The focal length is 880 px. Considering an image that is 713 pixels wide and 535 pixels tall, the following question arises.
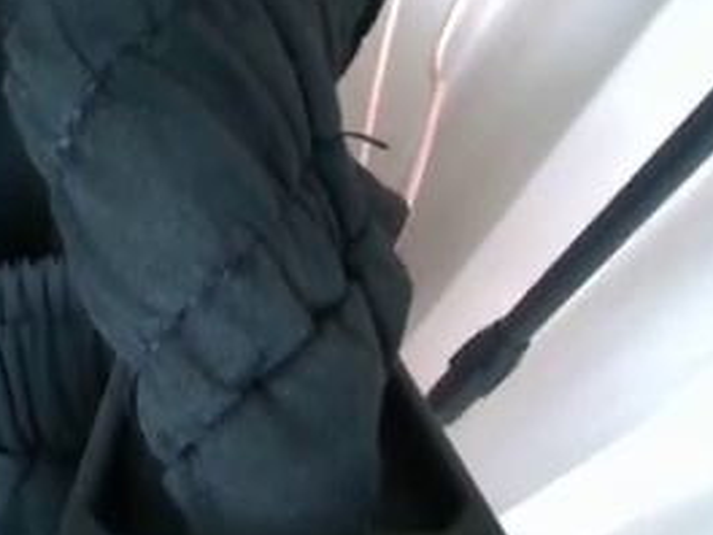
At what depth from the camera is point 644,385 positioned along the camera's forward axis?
934 mm

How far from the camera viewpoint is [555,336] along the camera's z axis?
959 millimetres

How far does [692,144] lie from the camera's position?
1.479ft

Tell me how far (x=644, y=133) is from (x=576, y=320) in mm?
227

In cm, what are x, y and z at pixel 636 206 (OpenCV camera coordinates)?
(13.9, -3.0, 48.3)

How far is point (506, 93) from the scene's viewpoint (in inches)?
32.15

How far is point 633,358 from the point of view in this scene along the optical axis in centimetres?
92.3

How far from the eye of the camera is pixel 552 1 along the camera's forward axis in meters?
0.75

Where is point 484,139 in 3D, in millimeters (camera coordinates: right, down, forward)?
(113, -118, 854)

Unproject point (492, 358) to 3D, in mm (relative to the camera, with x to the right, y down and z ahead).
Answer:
(84, 59, 587)

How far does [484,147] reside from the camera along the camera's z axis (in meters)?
0.86

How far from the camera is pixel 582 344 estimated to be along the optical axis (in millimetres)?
946

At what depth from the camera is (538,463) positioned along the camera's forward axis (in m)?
1.07
